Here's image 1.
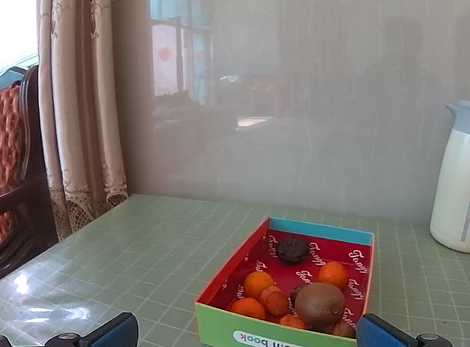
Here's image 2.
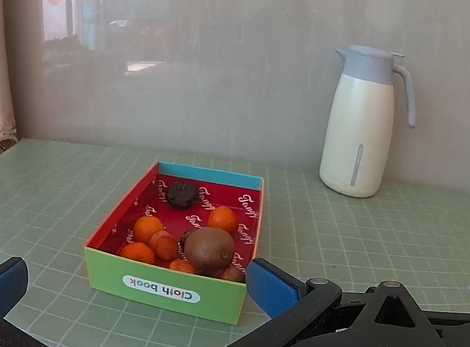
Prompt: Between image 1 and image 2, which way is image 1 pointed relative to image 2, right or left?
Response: left

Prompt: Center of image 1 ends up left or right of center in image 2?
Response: left

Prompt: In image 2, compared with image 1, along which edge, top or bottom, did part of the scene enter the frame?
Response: bottom

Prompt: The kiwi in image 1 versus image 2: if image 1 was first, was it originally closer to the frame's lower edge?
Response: yes

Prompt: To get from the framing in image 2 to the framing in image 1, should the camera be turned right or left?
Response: left

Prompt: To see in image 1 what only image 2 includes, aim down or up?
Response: down

